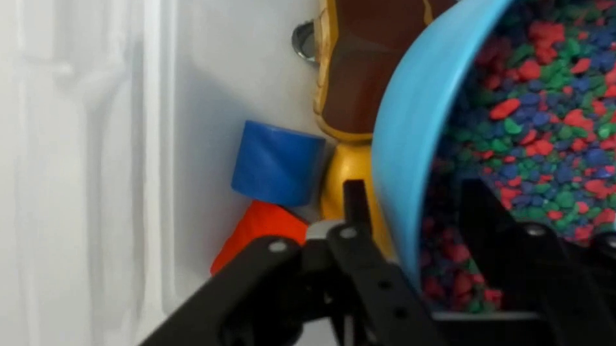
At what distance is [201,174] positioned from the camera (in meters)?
0.203

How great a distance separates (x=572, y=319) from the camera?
0.278ft

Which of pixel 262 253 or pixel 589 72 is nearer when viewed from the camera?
pixel 262 253

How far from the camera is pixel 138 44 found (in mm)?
181

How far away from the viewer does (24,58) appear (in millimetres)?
170

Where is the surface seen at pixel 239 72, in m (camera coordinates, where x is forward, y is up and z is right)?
(0.196, 0.042, -0.028)

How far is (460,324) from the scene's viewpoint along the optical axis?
3.70 inches

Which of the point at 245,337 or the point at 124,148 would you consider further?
the point at 124,148

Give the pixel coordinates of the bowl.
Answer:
[413,118]

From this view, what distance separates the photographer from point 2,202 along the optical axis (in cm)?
18.0

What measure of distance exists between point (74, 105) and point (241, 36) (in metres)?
0.068

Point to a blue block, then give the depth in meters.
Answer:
[278,163], 0.193 meters

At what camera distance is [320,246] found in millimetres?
129

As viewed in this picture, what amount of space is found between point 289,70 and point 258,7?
0.028 metres

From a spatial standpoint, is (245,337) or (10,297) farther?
(10,297)

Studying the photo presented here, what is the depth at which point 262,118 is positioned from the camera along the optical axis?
205mm

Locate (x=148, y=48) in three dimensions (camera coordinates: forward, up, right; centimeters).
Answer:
(18.2, 4.8, -6.0)

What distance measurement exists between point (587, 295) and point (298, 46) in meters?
0.145

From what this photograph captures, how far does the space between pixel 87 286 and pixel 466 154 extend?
0.531 ft
